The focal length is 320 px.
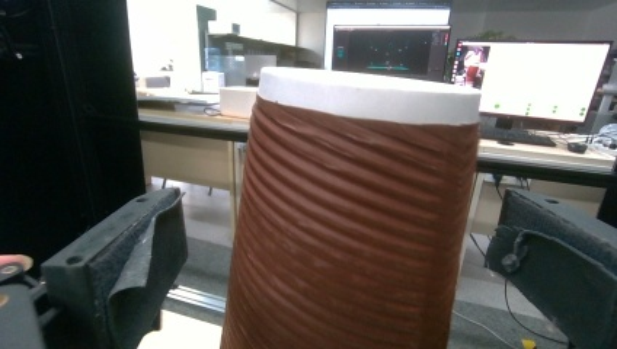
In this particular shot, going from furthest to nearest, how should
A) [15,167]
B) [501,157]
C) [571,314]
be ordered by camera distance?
[15,167] > [501,157] > [571,314]

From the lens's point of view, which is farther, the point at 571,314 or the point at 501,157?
the point at 501,157

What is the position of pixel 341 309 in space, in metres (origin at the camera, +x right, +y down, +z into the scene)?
(0.007, 0.030, 0.071)

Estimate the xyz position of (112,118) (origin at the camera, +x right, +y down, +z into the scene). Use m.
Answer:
(-0.763, -0.220, 1.228)

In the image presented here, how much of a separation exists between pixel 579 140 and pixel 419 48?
0.852 metres

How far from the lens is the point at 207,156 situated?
5.623ft

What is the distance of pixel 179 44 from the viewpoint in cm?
374.4

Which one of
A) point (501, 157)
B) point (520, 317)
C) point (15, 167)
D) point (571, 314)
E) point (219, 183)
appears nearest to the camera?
point (571, 314)

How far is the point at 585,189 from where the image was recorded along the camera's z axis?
1255 millimetres

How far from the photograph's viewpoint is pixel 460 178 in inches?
2.95

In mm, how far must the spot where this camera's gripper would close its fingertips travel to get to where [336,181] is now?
44

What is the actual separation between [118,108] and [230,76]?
3340 mm

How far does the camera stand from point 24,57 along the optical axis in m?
1.049

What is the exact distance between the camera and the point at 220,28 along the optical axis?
404.7 centimetres

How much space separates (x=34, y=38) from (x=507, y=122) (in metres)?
2.019

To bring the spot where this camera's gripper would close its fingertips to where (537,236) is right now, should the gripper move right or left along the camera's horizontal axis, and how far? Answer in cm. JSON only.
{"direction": "right", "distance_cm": 4.5}

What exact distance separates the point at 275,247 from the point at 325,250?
1.3 cm

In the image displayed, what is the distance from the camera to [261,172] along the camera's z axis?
79 millimetres

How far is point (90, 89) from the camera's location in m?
1.192

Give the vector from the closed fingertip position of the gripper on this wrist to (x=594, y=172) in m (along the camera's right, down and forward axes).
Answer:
(0.760, -0.013, 0.732)

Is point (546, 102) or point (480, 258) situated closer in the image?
point (546, 102)

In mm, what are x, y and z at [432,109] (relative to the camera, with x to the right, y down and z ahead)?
(27, -14, 68)

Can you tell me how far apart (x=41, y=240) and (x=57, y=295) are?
1.559 m

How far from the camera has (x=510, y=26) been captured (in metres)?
3.992

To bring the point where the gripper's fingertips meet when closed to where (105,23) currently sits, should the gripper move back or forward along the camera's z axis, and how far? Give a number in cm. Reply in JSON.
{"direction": "forward", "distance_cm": 100.3}

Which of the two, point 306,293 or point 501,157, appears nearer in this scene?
point 306,293

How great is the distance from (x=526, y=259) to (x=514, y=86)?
5.814ft
